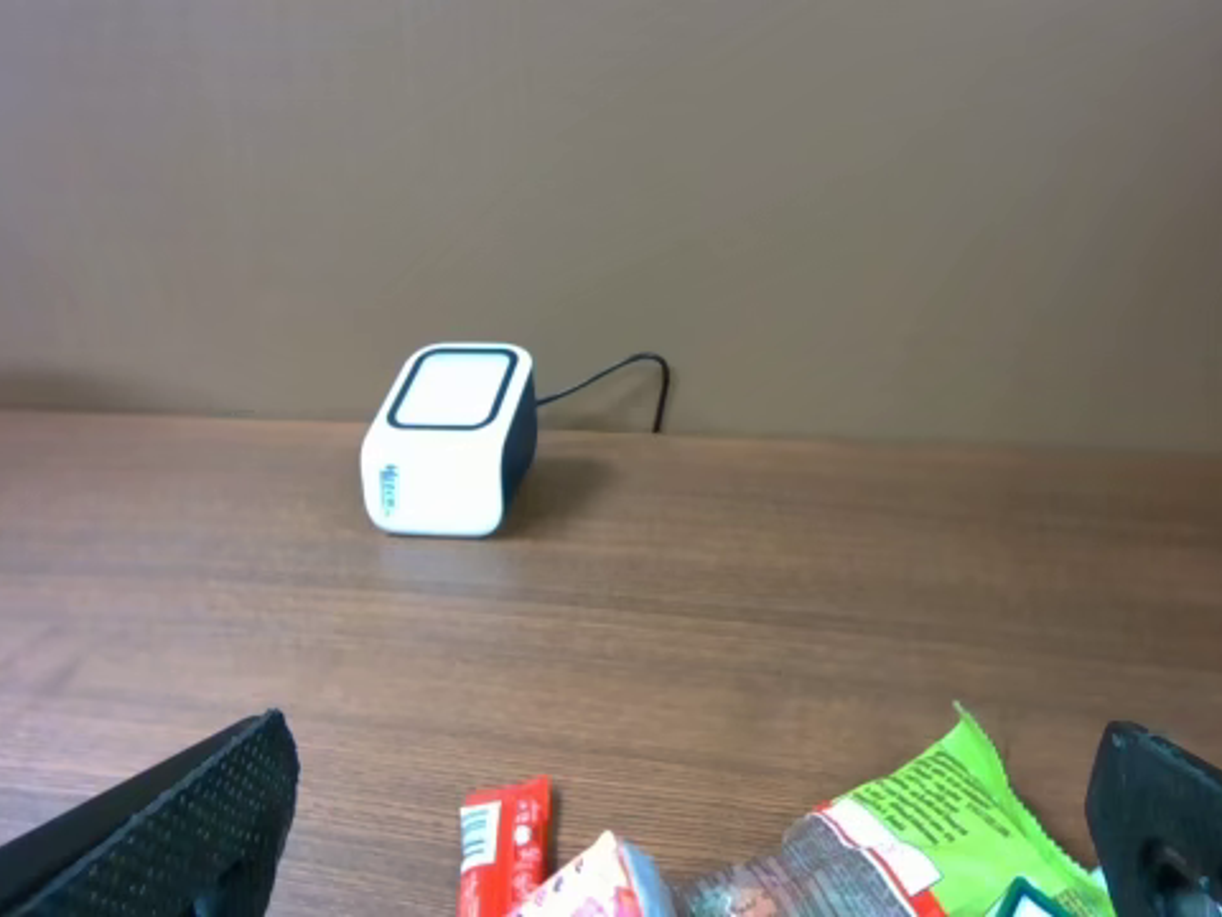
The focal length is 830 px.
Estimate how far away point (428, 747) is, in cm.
34.9
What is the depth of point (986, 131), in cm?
52.5
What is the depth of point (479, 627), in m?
0.424
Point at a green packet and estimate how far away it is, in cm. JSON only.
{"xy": [917, 849], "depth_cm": 26.5}
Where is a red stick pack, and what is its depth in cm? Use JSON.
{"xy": [505, 813], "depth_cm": 30.6}
